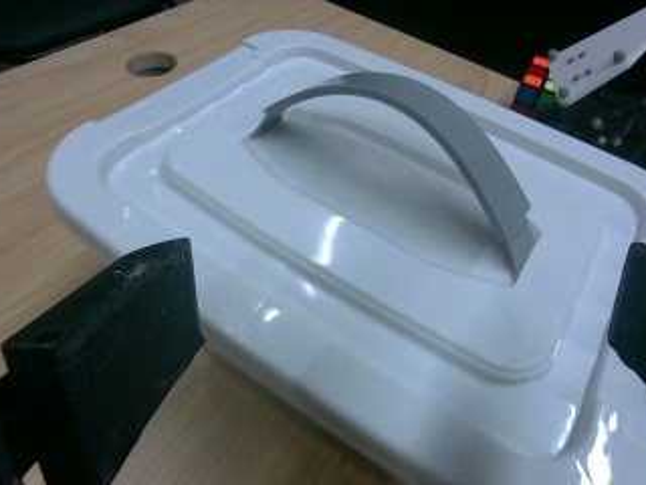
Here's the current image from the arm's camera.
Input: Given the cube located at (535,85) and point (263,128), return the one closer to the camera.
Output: point (263,128)
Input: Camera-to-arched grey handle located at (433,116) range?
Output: 5.9 inches
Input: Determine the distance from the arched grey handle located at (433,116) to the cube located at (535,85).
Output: 11.1 inches
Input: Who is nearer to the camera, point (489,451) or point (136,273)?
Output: point (136,273)
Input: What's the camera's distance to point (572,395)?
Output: 5.0 inches
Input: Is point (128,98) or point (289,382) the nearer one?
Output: point (289,382)
